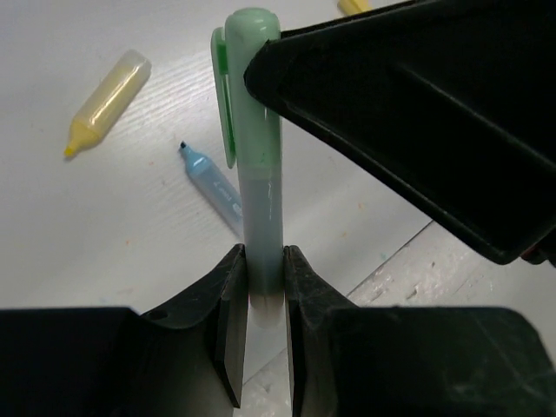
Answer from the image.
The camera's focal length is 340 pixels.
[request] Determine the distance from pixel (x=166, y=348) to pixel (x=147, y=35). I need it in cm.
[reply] 33
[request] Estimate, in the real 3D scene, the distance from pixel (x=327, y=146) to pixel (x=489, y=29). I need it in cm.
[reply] 29
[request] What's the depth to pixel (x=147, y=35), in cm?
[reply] 30
